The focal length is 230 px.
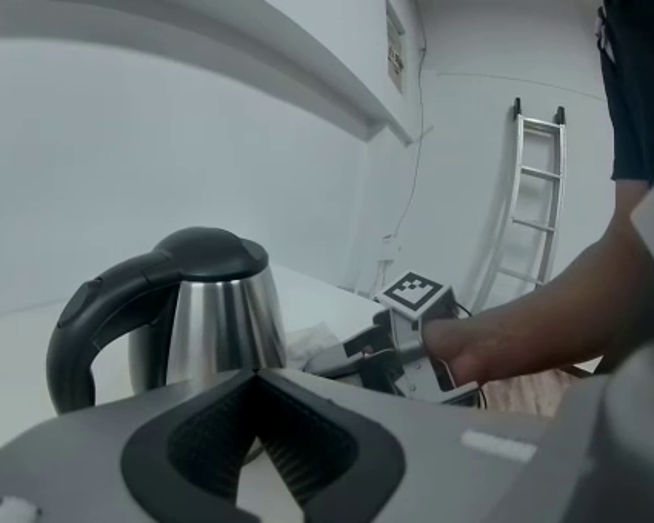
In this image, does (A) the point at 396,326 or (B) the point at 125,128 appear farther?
(B) the point at 125,128

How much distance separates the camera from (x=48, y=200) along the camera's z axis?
221mm

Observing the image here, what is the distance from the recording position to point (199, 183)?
1.680 feet

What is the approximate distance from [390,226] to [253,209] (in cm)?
137.4

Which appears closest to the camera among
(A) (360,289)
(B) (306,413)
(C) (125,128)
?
(B) (306,413)

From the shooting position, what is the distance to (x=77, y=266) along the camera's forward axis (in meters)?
0.299

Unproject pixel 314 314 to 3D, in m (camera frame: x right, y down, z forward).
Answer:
(-0.024, 0.113, 0.492)

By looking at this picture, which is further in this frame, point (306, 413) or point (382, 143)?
point (382, 143)

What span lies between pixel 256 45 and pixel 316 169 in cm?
52.3

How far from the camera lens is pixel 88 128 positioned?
24.9cm

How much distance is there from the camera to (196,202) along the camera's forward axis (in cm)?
51.9

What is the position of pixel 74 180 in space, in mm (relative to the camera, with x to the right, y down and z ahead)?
(-460, -160, 257)

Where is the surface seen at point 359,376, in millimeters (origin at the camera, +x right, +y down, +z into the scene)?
(40, 126, 250)

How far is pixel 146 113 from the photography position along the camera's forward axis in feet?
1.119

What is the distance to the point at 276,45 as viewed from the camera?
0.540 m

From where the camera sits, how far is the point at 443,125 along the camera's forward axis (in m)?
1.629

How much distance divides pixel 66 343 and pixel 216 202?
57.9 centimetres

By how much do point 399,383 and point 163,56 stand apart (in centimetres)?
71.6

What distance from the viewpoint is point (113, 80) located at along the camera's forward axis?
254 mm

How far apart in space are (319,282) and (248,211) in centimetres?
31.4

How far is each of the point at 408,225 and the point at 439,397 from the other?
182.6 cm

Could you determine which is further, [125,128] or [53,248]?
[125,128]

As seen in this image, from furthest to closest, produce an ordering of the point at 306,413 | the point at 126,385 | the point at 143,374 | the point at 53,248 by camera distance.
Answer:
the point at 53,248
the point at 126,385
the point at 143,374
the point at 306,413
